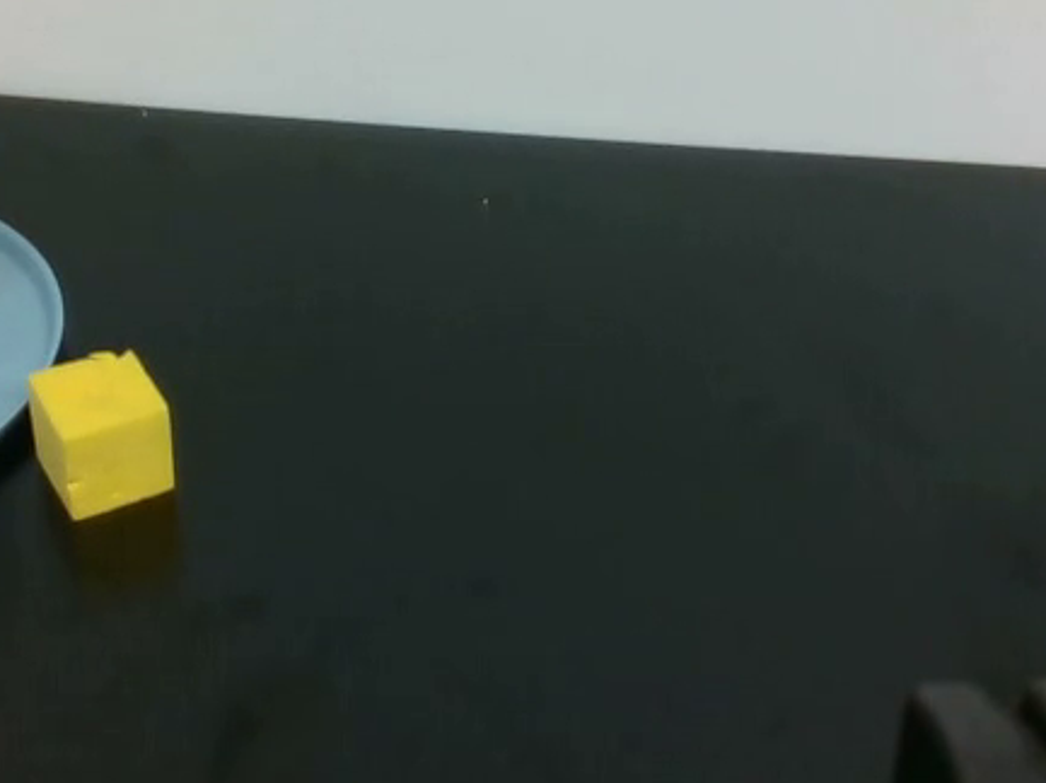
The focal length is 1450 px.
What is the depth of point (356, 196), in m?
0.588
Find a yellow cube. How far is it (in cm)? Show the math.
Pixel: (100, 412)
Edge pixels: (81, 361), (125, 504)
Size in the image = √((125 − 81)² + (504 − 361)²) = 150 px
True size ≈ 4.7 cm
Distance = focal length × true size ÷ size in the image = 1450 × 4.7 ÷ 150 = 45.4 cm
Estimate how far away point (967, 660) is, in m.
0.431
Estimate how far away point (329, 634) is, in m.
0.419
